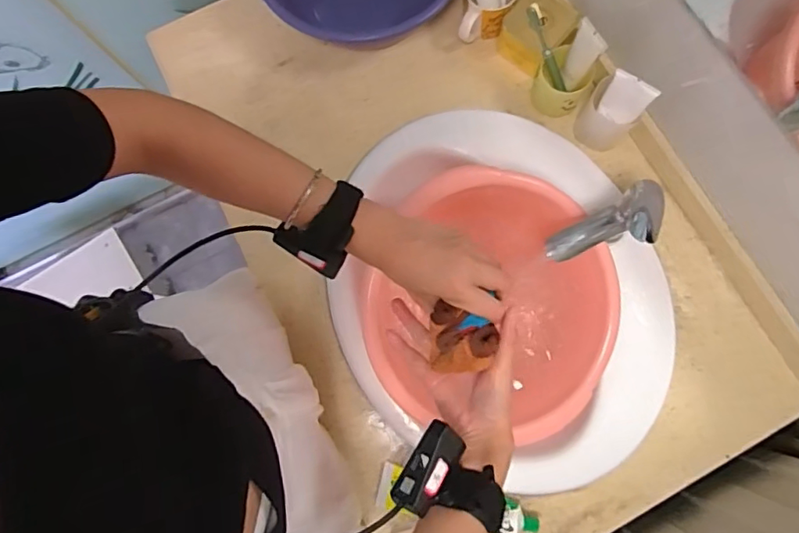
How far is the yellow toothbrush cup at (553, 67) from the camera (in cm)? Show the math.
Edge pixels: (596, 65), (555, 118)
Actual span ~ 10.0 cm
Span in the image = sqrt((596 - 555)**2 + (118 - 65)**2) = 67 px
Focal length ~ 530 px
Depth = focal length * actual span / span in the image = 530 * 10.0 / 67 = 79.1 cm
